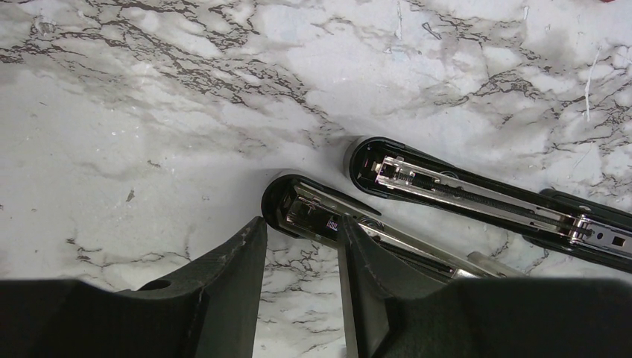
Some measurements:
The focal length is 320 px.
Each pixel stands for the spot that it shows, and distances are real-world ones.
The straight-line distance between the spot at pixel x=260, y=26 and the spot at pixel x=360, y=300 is 12.7cm.
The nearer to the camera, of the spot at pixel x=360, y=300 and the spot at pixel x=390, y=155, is the spot at pixel x=360, y=300.
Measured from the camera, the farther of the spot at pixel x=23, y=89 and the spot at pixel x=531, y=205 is the spot at pixel x=531, y=205.
